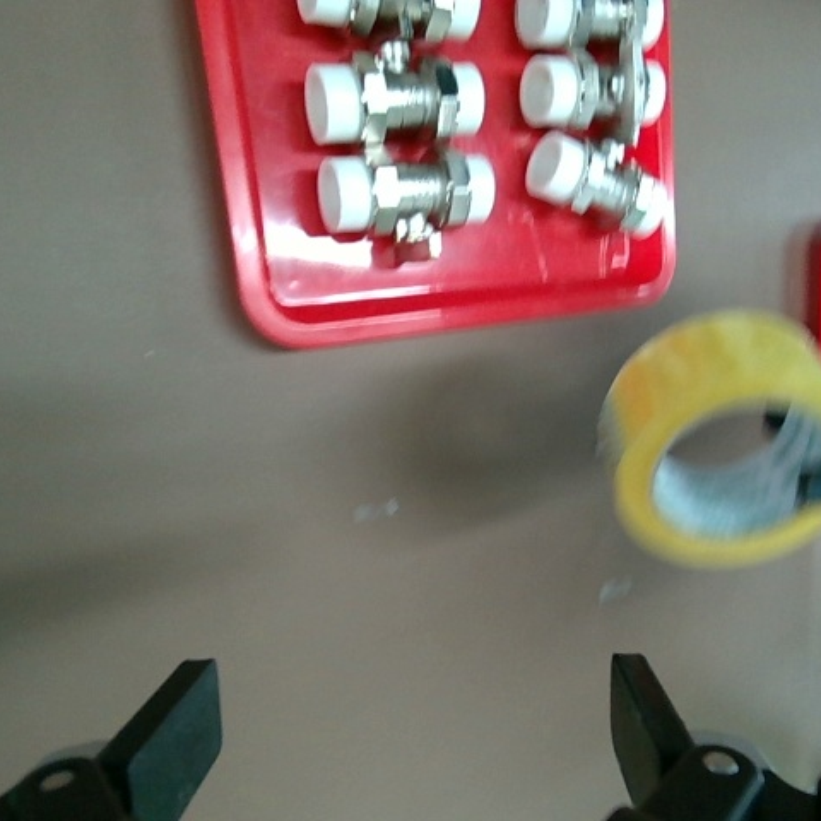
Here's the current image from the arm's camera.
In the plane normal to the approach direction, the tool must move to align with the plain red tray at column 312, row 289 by 8.2 cm left and 11.9 cm up.
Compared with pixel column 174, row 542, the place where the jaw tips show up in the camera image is lower.
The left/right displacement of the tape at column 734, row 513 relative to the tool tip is 15.8 cm right.
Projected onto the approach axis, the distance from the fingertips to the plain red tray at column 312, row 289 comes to 25.5 cm.
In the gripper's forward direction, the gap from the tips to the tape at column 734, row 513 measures 19.4 cm.
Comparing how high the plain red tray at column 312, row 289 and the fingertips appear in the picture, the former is higher.
